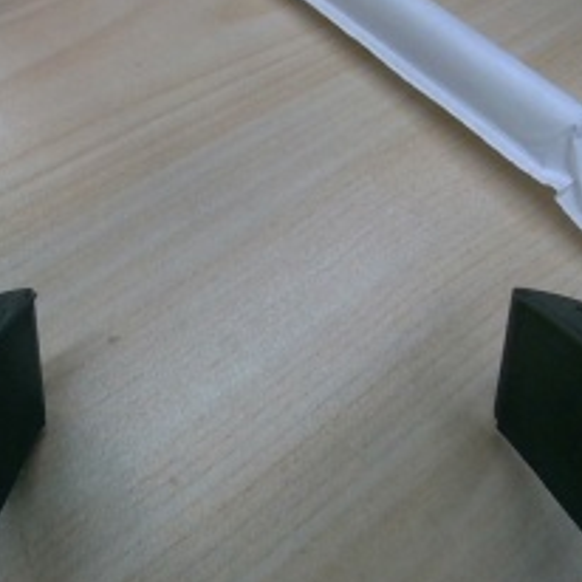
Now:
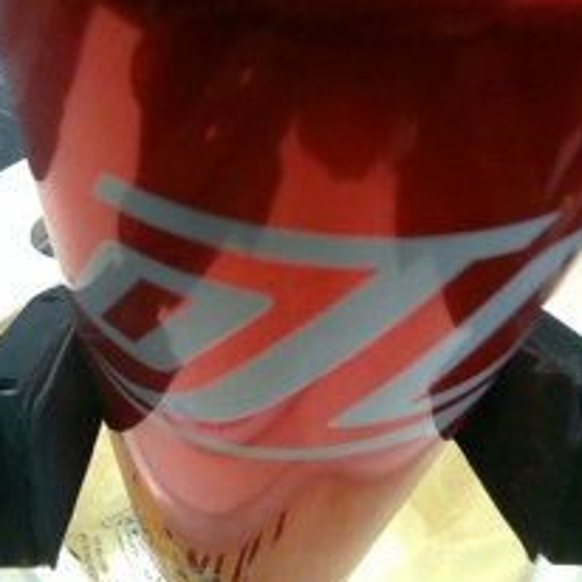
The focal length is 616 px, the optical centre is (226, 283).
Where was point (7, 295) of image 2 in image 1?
out of view
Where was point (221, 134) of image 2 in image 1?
moved
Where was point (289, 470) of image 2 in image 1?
out of view
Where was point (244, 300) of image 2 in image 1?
out of view
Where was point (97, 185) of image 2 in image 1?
out of view
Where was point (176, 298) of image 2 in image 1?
out of view
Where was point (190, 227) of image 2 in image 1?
out of view
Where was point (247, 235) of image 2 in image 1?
out of view
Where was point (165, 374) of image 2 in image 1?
out of view
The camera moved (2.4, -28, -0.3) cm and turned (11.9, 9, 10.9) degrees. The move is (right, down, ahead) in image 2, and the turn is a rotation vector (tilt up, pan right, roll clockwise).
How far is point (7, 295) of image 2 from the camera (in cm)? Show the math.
Match in image 1: out of view, so can't triangulate
Depth by eye ≈ 37.3 cm
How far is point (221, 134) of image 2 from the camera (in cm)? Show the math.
Match in image 1: it moved, so can't triangulate
Depth by eye ≈ 4.0 cm
